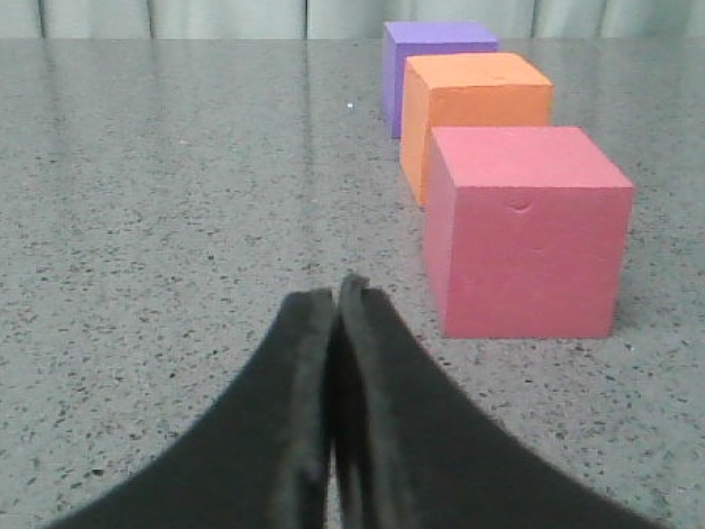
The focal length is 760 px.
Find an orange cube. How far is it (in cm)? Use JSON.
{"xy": [465, 88], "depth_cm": 35.4}
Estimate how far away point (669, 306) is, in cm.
29.4
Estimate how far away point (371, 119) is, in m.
0.502
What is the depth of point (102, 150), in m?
0.446
